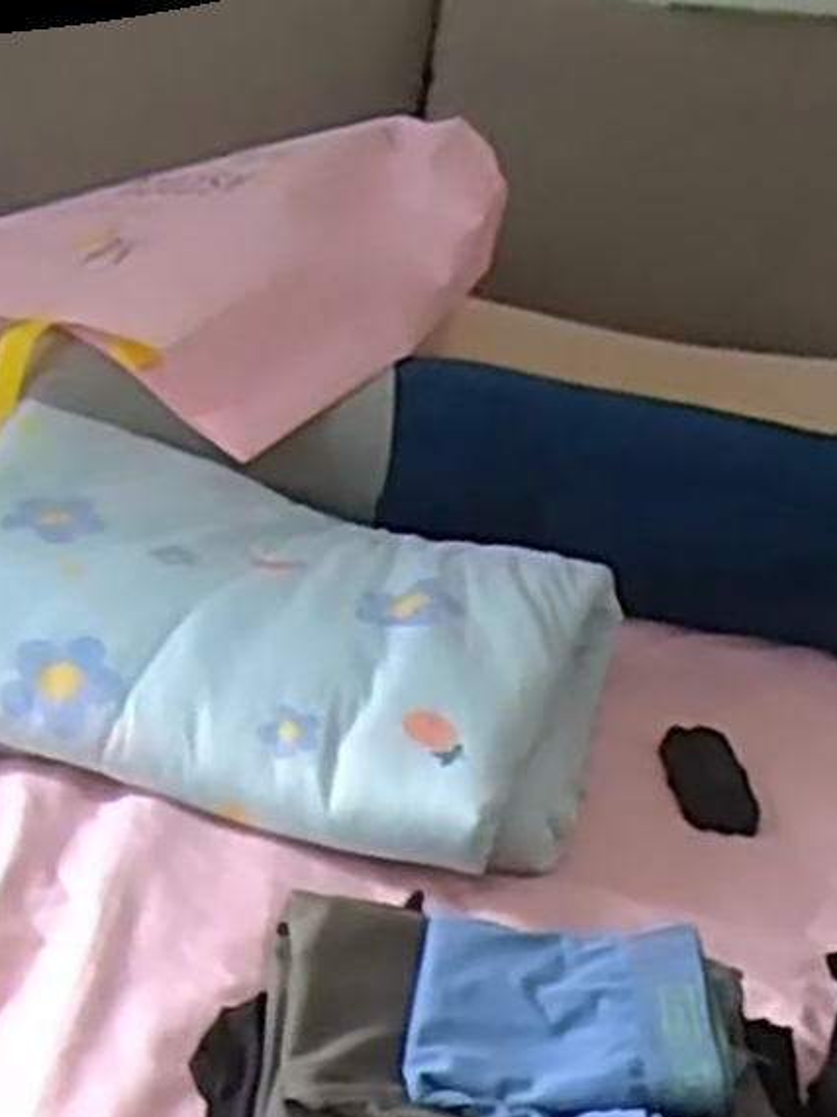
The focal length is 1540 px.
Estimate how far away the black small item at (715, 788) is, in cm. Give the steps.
Opposite edges: (681, 725), (732, 836)
Actual span ≈ 8.6 cm
Apparent span = sqrt((732 - 681)^2 + (836 - 725)^2) = 122 px
Depth = focal length * actual span / apparent span = 1540 * 8.6 / 122 = 108.6 cm
